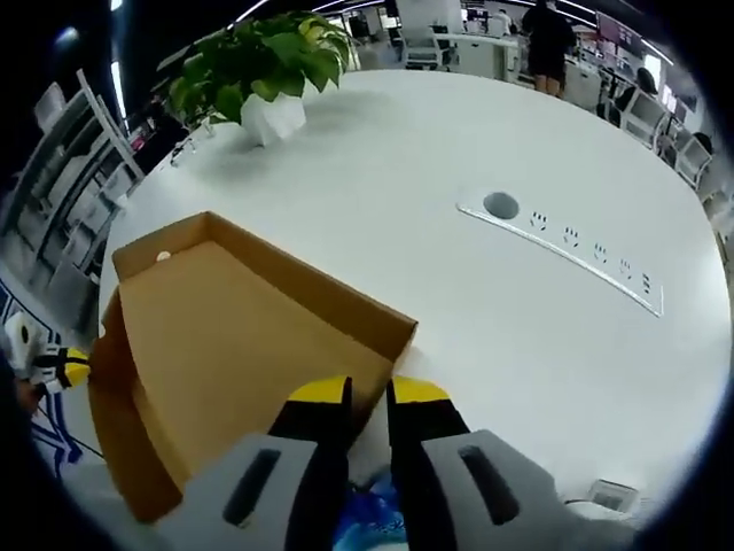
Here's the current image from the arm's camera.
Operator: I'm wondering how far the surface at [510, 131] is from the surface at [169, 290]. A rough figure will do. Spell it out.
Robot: Fifty-three centimetres.
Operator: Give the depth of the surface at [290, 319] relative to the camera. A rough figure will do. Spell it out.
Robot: Eighteen centimetres.
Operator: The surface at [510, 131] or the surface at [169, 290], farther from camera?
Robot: The surface at [510, 131].
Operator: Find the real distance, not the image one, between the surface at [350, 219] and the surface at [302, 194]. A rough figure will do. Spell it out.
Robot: Nine centimetres.
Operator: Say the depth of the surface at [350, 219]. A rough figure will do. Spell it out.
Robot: Twenty-six centimetres.
